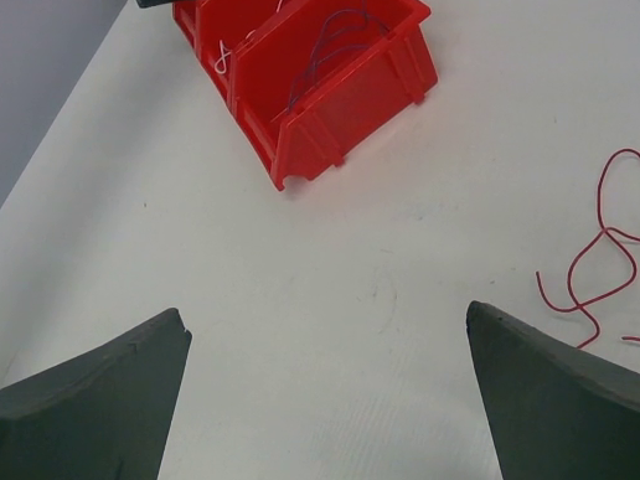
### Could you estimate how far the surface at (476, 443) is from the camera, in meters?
Around 0.287 m

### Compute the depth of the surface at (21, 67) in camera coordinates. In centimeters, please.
Around 75.9 cm

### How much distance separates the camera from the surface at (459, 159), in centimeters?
Around 38.4 cm

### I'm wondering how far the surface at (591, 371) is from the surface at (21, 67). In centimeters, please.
Around 89.1 cm

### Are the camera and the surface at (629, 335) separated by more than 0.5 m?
No

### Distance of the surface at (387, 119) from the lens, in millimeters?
Around 434 mm

